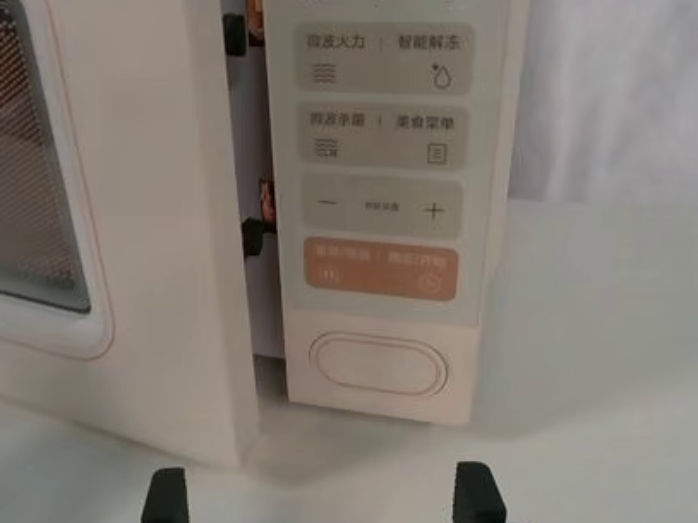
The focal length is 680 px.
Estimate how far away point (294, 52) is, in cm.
22.6
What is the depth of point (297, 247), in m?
0.262
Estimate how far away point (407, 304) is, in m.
0.260
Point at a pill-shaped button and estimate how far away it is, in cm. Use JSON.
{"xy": [379, 364], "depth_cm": 27.8}
